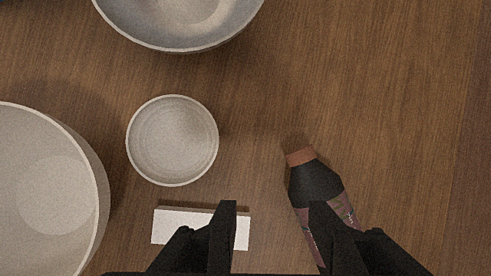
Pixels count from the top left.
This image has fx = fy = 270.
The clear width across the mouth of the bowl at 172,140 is 89 mm.
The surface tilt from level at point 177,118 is 0°.
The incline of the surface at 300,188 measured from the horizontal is 51°.
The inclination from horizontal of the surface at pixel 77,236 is 48°.
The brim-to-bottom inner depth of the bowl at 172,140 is 18 mm.
